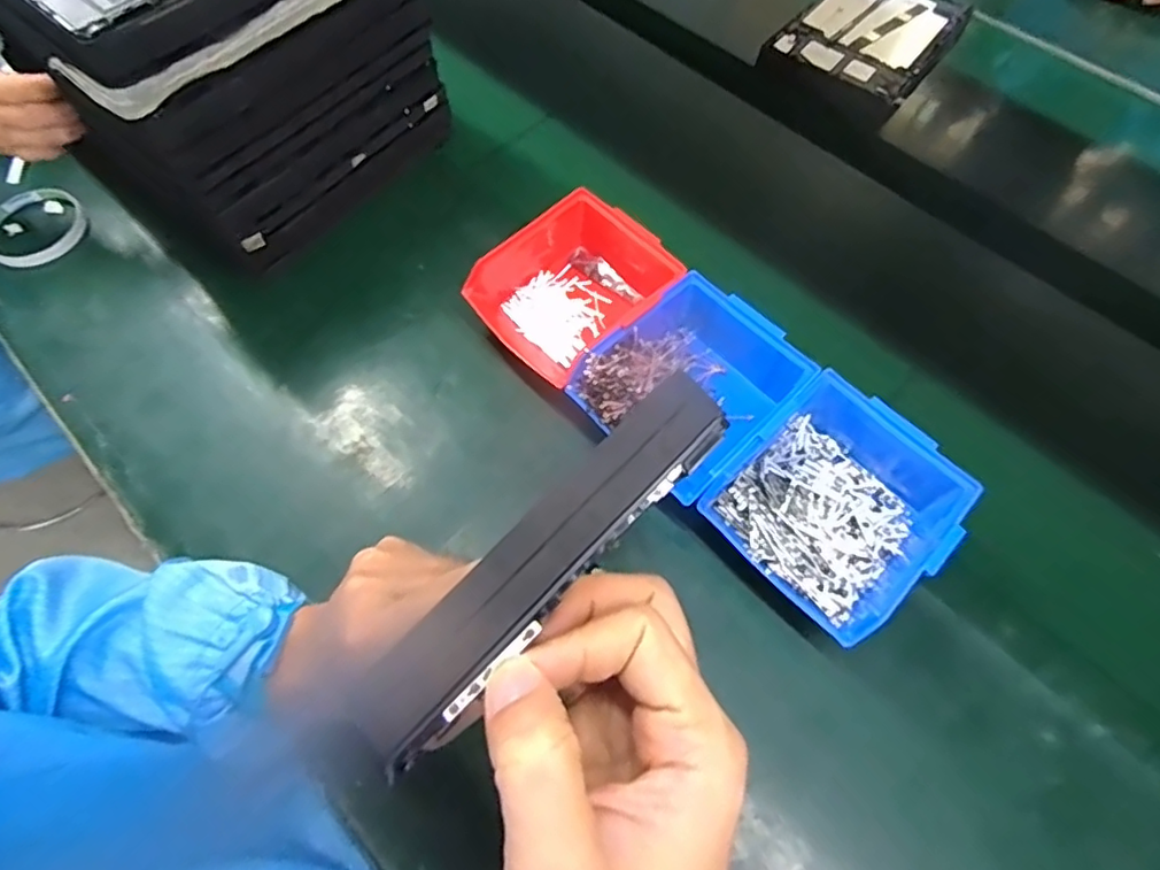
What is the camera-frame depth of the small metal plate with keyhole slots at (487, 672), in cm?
20.0
